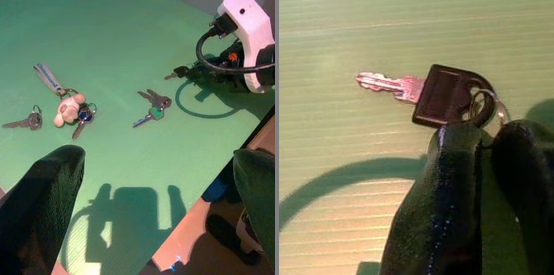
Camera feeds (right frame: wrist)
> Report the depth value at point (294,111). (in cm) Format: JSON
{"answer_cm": 12.3}
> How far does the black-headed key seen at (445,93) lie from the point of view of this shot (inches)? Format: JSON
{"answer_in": 4.5}
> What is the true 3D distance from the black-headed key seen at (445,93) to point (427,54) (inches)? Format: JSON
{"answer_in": 0.7}
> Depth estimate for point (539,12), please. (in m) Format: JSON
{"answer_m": 0.119}
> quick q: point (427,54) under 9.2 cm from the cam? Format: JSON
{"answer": false}
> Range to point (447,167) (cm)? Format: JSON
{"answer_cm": 7.9}
